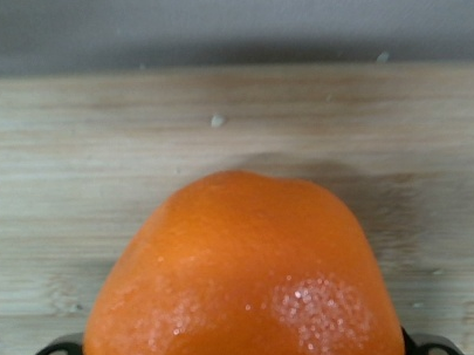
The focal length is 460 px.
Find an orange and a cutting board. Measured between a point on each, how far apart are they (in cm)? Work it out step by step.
Orange: pixel (245, 292), depth ≈ 9.9 cm
Cutting board: pixel (38, 175), depth ≈ 15.7 cm
Gap in the image plane ≈ 8.0 cm
Depth gap = 15.7 − 9.9 = 5.8 cm
Straight-line distance = √(gap in the image plane² + depth gap²) = √(8.0² + 5.8²) = 9.9 cm
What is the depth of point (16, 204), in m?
0.160
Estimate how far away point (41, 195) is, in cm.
15.9
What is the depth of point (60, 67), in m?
0.160
